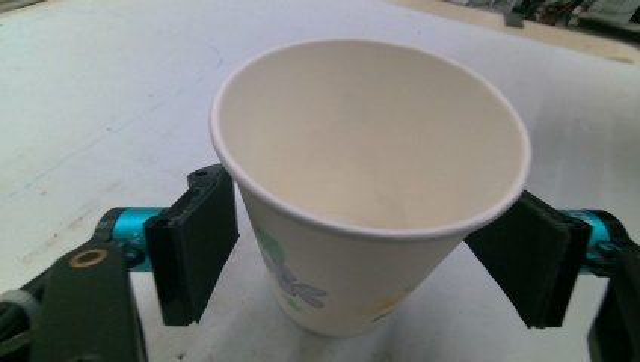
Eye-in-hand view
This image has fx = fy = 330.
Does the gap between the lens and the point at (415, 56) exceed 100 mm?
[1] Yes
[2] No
[2]

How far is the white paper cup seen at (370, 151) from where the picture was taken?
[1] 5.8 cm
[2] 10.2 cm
[2]

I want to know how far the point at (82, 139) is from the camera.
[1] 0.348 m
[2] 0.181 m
[2]

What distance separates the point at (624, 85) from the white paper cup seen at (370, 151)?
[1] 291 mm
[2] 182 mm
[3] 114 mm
[1]

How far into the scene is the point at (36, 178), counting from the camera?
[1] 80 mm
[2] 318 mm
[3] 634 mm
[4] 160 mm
[4]

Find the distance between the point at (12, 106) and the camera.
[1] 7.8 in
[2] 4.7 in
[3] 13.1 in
[1]

